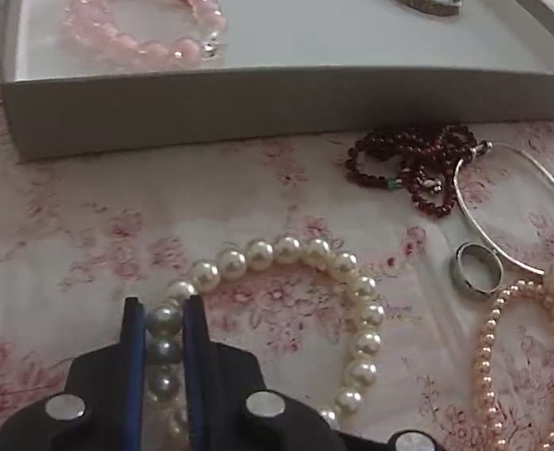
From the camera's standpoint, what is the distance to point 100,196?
0.152 metres

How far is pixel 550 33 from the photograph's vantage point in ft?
0.925

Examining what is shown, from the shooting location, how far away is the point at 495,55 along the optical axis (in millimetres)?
275

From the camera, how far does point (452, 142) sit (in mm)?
202

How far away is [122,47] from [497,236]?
0.560ft

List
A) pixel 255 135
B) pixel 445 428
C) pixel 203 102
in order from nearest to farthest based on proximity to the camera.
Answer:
pixel 445 428 → pixel 203 102 → pixel 255 135

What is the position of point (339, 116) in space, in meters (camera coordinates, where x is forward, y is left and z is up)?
(0.184, -0.025, 0.041)

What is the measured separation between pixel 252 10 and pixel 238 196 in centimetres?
12.6

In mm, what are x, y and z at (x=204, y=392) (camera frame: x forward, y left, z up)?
(87, 12, -31)

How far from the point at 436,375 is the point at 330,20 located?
19.0 cm

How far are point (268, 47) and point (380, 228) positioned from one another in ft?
0.348

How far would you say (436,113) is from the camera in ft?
0.666

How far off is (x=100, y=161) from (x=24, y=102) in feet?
0.119

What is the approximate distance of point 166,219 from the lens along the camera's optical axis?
0.152 metres

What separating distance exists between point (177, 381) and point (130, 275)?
0.037m

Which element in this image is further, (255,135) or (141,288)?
(255,135)

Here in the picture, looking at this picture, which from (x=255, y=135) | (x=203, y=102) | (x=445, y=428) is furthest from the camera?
(x=255, y=135)

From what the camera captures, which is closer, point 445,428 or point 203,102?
point 445,428

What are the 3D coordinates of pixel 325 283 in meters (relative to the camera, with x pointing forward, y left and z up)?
(0.152, -0.016, -0.018)

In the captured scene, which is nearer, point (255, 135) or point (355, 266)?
point (355, 266)

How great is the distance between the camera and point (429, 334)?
0.149 meters

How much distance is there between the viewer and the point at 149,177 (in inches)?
6.33

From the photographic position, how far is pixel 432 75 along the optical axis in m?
0.180
